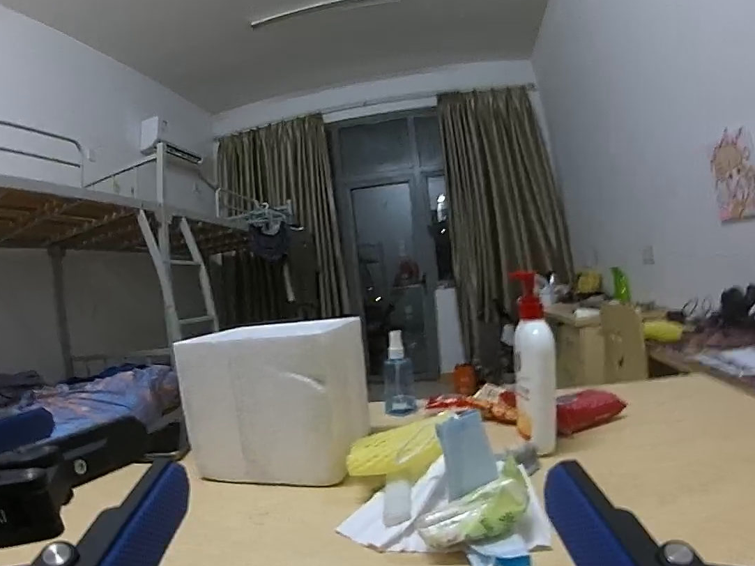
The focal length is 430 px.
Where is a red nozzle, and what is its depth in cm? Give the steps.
Position in the image: (529, 306)
Endpoints: (522, 270), (532, 319)
Size in pixels = sqrt((532 - 522)^2 + (319 - 270)^2) = 50 px
Physical size ≈ 5.3 cm
Distance = focal length * physical size / size in pixels = 430 * 5.3 / 50 = 45.6 cm
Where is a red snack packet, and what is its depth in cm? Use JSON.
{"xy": [583, 410], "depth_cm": 47.4}
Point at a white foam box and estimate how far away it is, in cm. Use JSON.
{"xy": [273, 397], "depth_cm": 41.9}
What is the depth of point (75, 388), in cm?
145.2
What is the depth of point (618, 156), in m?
2.025
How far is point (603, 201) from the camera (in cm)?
243.8
